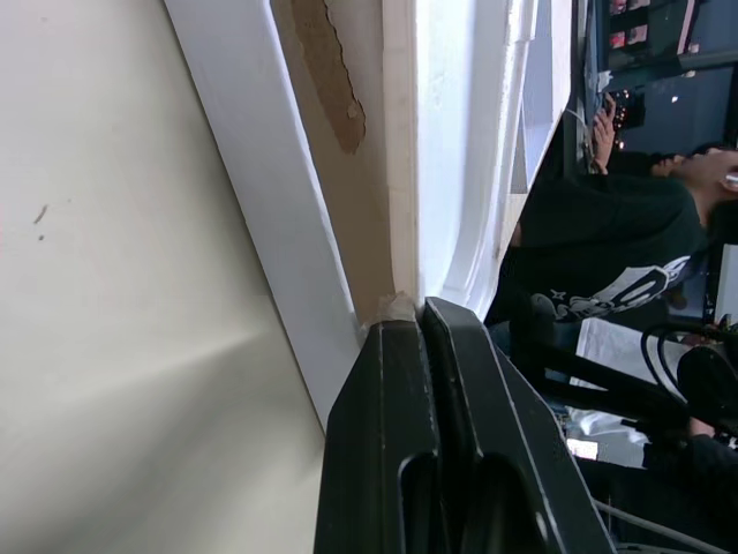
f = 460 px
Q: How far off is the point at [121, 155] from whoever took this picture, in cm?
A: 8.1
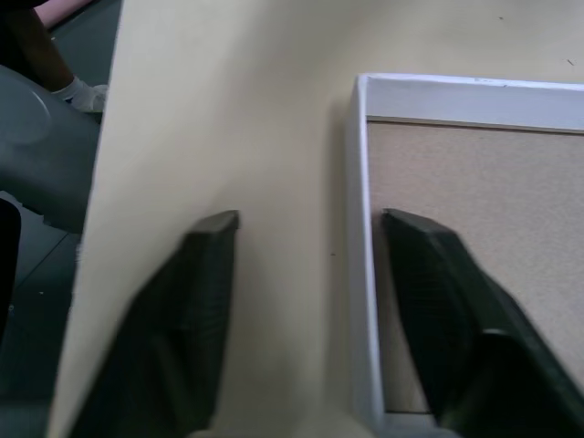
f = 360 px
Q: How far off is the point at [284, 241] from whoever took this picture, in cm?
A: 10.4
